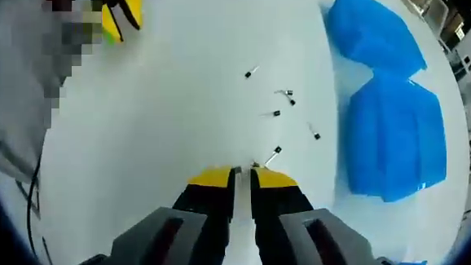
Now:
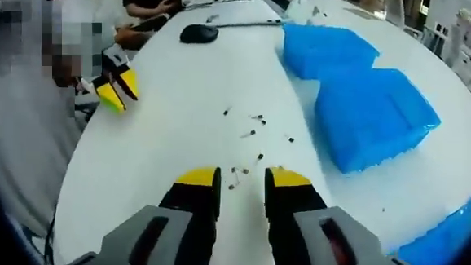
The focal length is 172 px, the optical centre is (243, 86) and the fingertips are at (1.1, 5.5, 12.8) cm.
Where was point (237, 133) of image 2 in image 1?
[257, 109]
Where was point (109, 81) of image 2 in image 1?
[107, 2]
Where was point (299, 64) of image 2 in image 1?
[346, 39]
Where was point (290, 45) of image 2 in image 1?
[341, 10]
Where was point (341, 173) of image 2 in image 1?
[351, 191]
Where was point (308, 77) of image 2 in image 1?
[355, 58]
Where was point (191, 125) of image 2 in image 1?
[200, 81]
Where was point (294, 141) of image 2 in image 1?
[320, 139]
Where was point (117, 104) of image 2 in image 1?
[113, 33]
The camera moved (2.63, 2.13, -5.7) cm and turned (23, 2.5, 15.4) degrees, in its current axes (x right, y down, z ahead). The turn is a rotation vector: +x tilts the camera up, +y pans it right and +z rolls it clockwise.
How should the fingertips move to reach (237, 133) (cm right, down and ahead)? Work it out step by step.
Same point in image 1: (257, 109)
Lens distortion: small
Without the rotation = (257, 109) rotated by (-23, -2.5, -15.4) degrees = (268, 182)
Disparity in y = 182 - 133 = 49 px
Pixels from centre = 182 - 86 = 96 px
Depth = (focal length * move down - pixels from centre * move ahead) / disparity = (172 * 2.13 - 96 * (-5.7)) / 49 = (366.36 - (-547.2)) / 49 = 913.56 / 49 = 18.6 cm
Right of the camera = (x - centre x) * depth / focal length = (237 - 243) * 18.6 / 172 = -0.6 cm
Down from the camera = (y - centre y) * depth / focal length = (133 - 86) * 18.6 / 172 = 5.1 cm
From the fingertips = (right, down, depth) - fingertips = (-0.6, 5.1, 18.6) - (1.1, 5.5, 12.8) = (-1.7, -0.4, 5.8) cm
If I closed now, would that point be between the fingertips? no
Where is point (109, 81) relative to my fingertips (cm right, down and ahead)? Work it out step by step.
Same point in image 1: (107, 2)
Lens distortion: too large to triangulate
Depth: about 18.1 cm
Right of the camera: about -18.1 cm
Down from the camera: about -0.8 cm
From the fingertips = (right, down, depth) - fingertips = (-18.1, -0.8, 18.1) - (1.1, 5.5, 12.8) = (-19.2, -6.3, 5.3) cm
If I closed now, would that point be between the fingertips? no
